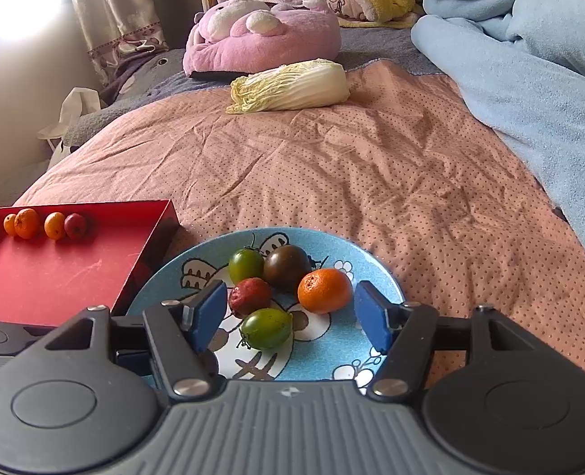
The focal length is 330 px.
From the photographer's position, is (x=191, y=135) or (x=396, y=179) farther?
(x=191, y=135)

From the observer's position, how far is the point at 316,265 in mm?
273

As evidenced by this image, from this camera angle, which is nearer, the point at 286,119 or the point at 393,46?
the point at 286,119

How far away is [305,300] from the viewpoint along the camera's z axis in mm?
236

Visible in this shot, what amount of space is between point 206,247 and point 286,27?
490 mm

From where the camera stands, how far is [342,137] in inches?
16.45

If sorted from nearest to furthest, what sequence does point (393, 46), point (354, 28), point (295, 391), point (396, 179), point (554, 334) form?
point (295, 391) < point (554, 334) < point (396, 179) < point (393, 46) < point (354, 28)

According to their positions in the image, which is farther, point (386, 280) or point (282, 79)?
point (282, 79)

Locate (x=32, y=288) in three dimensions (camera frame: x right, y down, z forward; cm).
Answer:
(-28.8, 6.4, 28.9)

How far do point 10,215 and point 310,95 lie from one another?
1.599 ft

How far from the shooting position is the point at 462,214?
294mm

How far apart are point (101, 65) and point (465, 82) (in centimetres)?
165.7

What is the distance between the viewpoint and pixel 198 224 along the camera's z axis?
34.1cm

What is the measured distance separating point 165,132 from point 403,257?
45.2 centimetres

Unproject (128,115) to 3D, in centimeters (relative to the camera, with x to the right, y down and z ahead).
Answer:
(-34.7, -25.1, 61.3)

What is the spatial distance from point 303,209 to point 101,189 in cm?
30.0

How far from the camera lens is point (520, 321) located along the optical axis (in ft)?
0.665

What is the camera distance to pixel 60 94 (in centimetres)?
120.7

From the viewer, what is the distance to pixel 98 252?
0.322 meters

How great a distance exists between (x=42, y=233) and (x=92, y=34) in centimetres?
146.9

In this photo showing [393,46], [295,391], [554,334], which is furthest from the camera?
[393,46]

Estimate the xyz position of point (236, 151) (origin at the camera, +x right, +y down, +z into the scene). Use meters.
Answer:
(-0.075, -0.116, 0.442)

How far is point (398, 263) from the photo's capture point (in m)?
0.256
